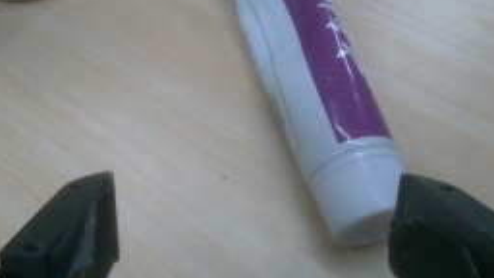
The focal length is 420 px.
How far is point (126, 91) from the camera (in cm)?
18.0
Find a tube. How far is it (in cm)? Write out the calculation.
Location: (313, 82)
Edge pixels: (273, 102), (356, 65)
Size in pixels = sqrt((356 - 273)^2 + (102 - 65)^2) = 91 px
Physical size ≈ 2.9 cm
Distance from the camera = focal length * physical size / size in pixels = 420 * 2.9 / 91 = 13.4 cm
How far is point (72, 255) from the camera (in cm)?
7.1
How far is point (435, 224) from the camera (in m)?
0.078
